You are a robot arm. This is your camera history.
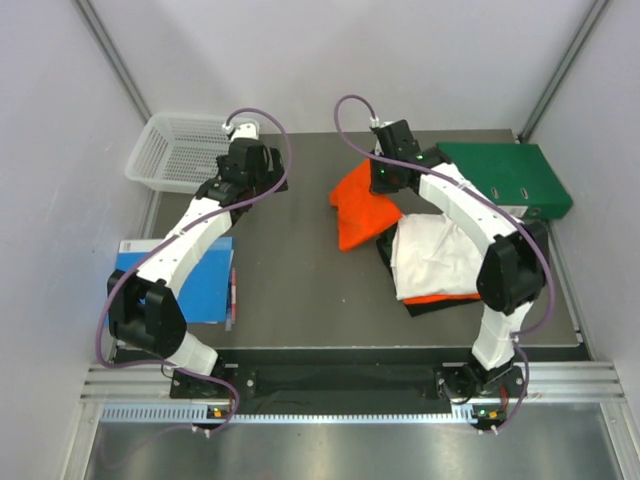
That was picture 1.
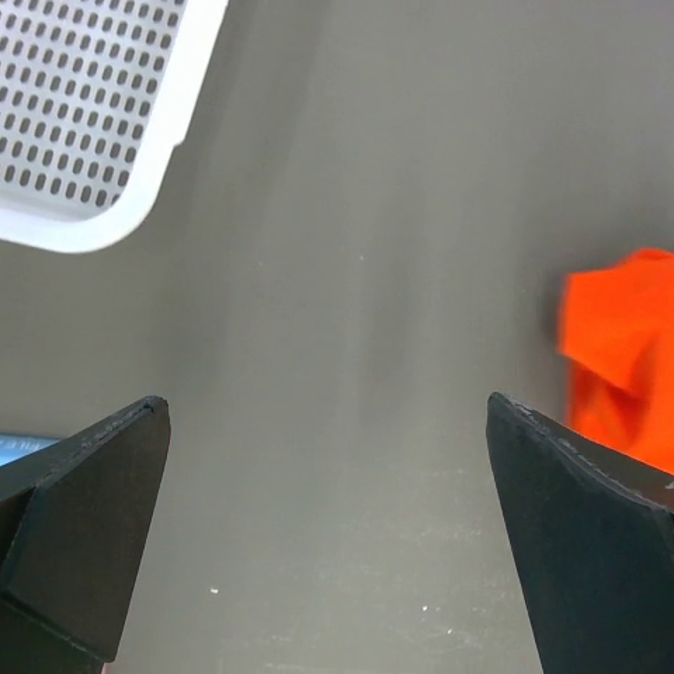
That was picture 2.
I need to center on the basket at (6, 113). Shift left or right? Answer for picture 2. Left
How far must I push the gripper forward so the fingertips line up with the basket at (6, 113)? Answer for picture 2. About 24.3 cm
